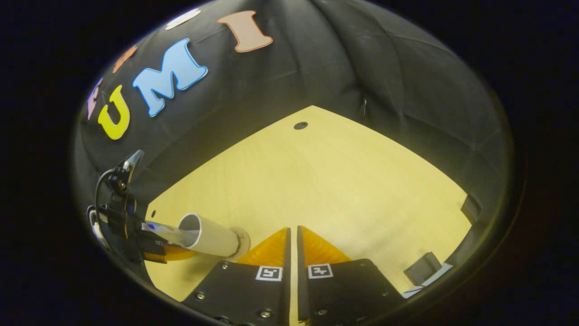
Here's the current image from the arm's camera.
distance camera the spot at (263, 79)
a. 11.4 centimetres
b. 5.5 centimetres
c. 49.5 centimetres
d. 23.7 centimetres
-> c
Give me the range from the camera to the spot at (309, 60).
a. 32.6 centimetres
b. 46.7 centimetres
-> b
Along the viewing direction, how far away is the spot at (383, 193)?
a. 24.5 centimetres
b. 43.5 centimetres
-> a
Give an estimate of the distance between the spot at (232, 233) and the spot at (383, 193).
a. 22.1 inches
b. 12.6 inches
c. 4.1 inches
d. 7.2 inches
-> b
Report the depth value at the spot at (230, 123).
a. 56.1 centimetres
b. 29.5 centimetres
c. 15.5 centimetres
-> a
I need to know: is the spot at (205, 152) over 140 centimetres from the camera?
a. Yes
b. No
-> b
